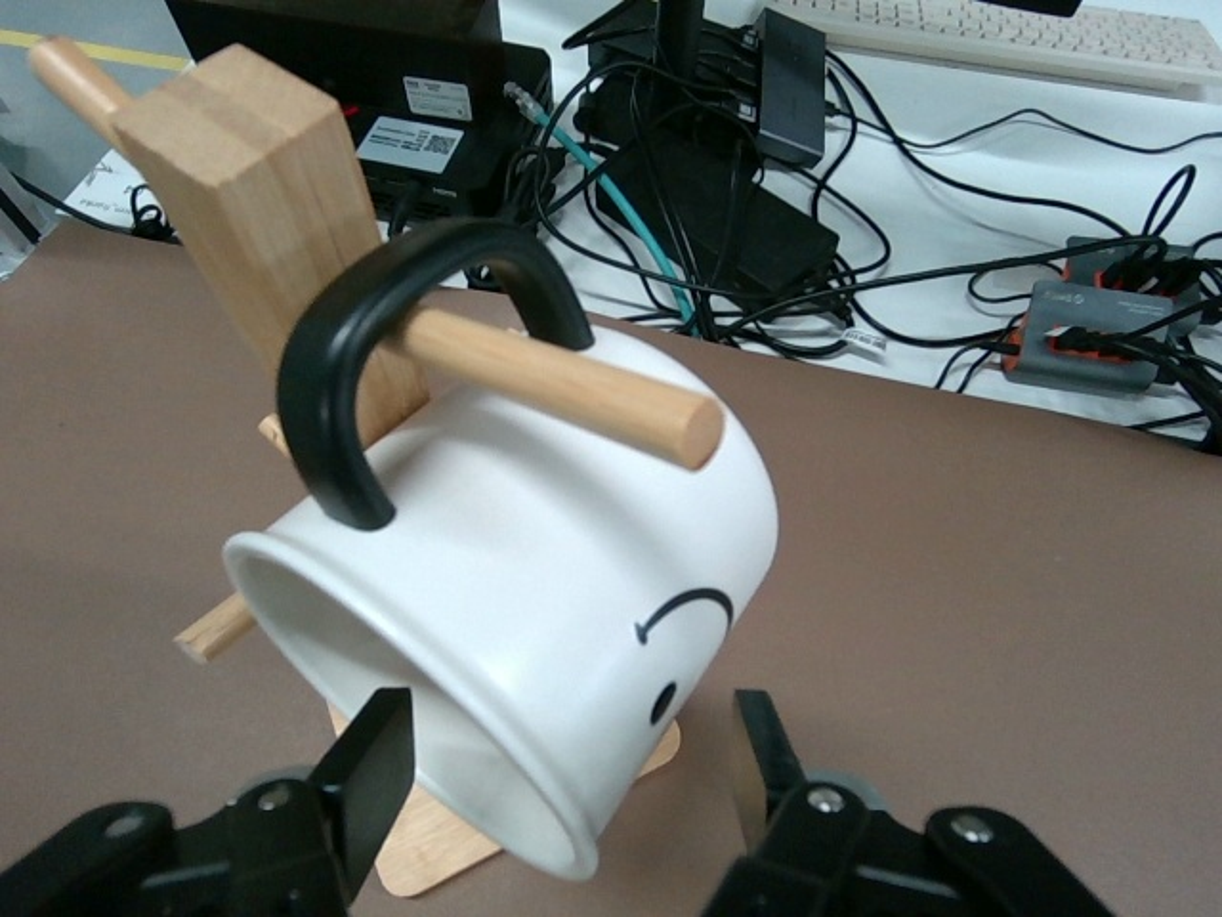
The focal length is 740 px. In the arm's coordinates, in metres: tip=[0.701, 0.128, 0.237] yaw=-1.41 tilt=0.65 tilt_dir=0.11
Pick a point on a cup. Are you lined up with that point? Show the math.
Cup: pixel (545, 652)
Spot straight below the gripper: (570, 746)
Error right in the image: about -0.003 m
Error up in the image: about 0.005 m
Image right, in the arm's axes = (cos(yaw), sin(yaw)) = (cos(-1.41), sin(-1.41)) = (0.160, -0.987)
Image up, in the arm's axes = (-sin(yaw), cos(yaw)) = (0.987, 0.160)
Move = error right * image right + error up * image up = -0.003 * (0.160, -0.987) + 0.005 * (0.987, 0.160) = (0.004, 0.004) m
New position = tip + move = (0.701, 0.128) + (0.004, 0.004) = (0.705, 0.132) m
Distance to move = sqrt(0.004^2 + 0.004^2) = 0.006 m
Lined up (within 0.02 m)? 0.006 < 0.02, so yes
